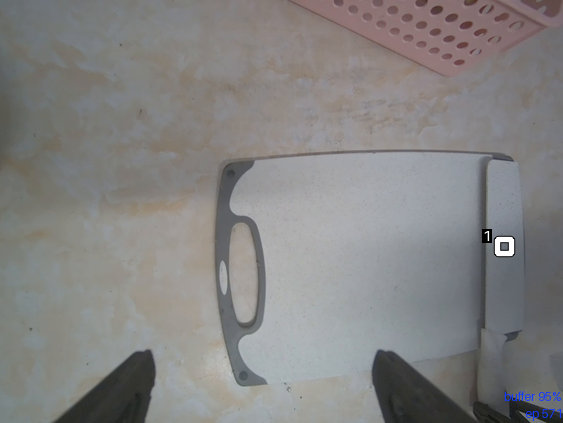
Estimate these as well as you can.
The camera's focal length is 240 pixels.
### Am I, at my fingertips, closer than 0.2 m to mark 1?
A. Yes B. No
B

